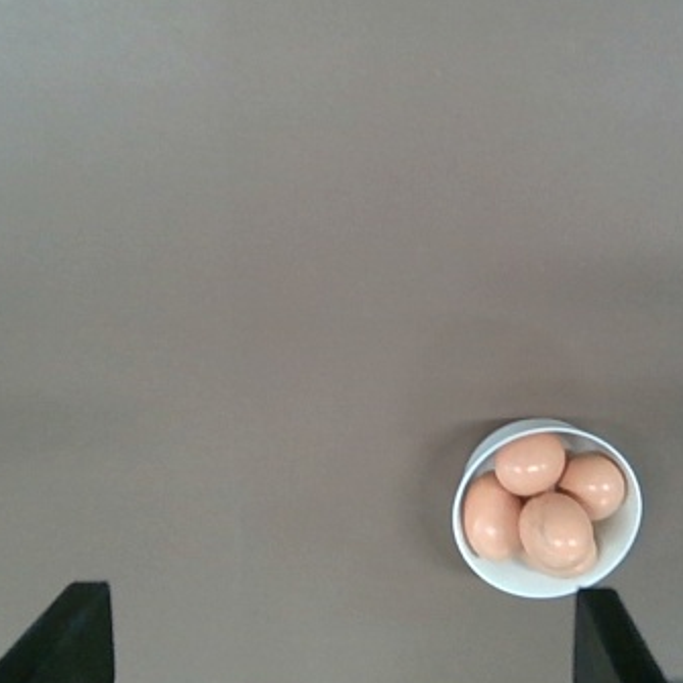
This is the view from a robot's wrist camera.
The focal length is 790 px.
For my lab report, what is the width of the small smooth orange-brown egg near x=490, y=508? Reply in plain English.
That'd be about 34 millimetres.
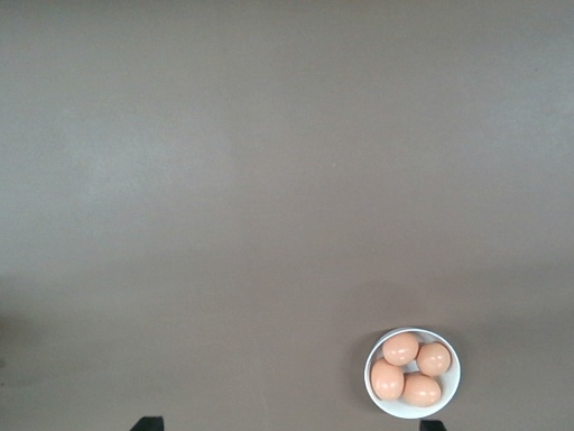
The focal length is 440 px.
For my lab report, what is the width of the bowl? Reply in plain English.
That'd be about 119 millimetres.
